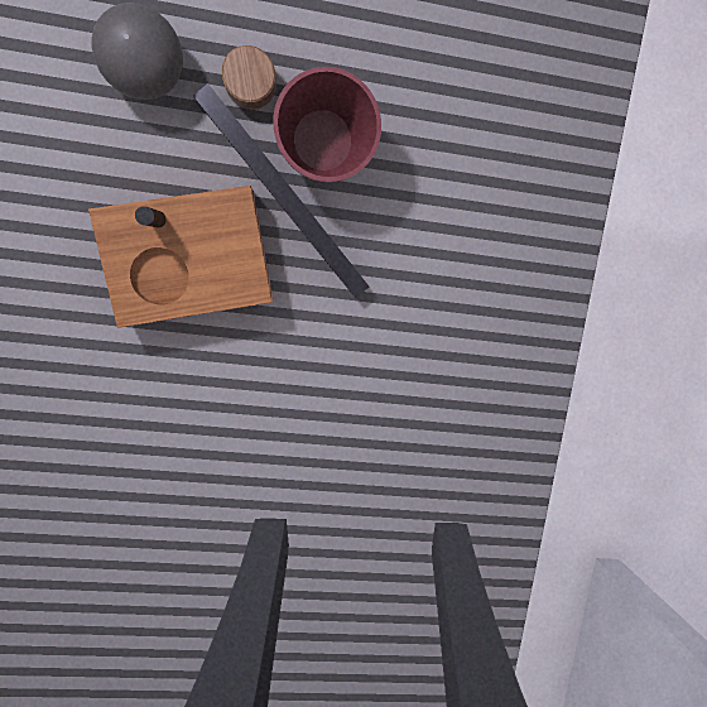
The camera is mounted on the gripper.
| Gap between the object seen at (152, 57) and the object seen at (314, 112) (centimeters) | 7 centimeters |
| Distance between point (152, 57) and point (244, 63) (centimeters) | 6 centimeters |
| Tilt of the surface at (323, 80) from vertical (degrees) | 8° |
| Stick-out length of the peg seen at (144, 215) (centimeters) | 4 centimeters |
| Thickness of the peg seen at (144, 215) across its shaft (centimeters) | 1 centimeter |
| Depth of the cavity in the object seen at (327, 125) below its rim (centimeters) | 5 centimeters |
